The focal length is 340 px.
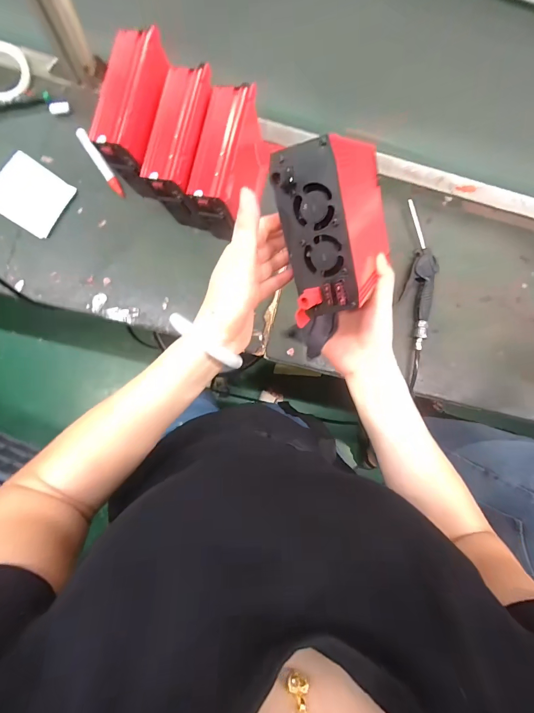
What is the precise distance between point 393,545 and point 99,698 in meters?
0.16

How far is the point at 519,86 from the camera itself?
84.2cm

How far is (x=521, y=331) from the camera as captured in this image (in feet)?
2.19

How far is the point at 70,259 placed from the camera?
0.60 meters

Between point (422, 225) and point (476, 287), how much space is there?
0.16 m

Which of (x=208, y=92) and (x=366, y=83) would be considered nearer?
(x=208, y=92)

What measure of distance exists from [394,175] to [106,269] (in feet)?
1.86

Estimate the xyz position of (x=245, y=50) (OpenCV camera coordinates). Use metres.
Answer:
(-0.062, -0.869, 0.958)

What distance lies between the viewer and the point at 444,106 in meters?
0.95

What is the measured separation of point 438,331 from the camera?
645 mm

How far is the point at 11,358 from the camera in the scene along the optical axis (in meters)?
1.20

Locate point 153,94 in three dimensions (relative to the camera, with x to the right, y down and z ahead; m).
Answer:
(-0.161, -0.373, 0.480)

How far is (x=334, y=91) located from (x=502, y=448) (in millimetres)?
1072

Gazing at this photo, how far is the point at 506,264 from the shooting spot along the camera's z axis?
0.66 meters

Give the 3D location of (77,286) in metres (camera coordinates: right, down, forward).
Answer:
(-0.334, -0.123, 0.594)

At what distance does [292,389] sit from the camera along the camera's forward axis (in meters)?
1.35

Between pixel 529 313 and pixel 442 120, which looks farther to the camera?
pixel 442 120

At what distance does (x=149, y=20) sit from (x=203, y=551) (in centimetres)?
119.1

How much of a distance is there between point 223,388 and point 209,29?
106.5cm

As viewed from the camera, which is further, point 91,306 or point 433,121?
point 433,121

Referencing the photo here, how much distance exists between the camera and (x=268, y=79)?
100.6 centimetres

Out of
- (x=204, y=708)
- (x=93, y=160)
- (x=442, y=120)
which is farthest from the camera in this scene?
(x=442, y=120)

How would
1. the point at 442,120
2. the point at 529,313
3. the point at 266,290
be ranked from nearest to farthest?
1. the point at 266,290
2. the point at 529,313
3. the point at 442,120
